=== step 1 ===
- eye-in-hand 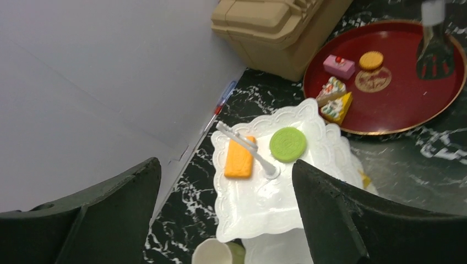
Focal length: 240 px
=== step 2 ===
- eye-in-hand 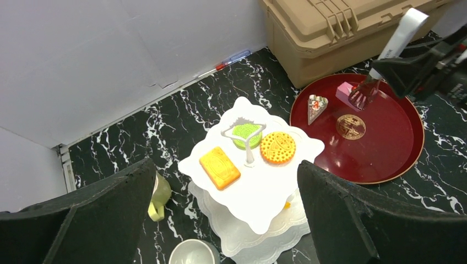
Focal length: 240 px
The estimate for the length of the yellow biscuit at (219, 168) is six centimetres.
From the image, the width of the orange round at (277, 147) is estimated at five centimetres.
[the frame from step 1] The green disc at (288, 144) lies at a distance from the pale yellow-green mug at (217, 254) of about twenty-nine centimetres.
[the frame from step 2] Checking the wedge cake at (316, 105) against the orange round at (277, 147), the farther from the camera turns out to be the wedge cake.
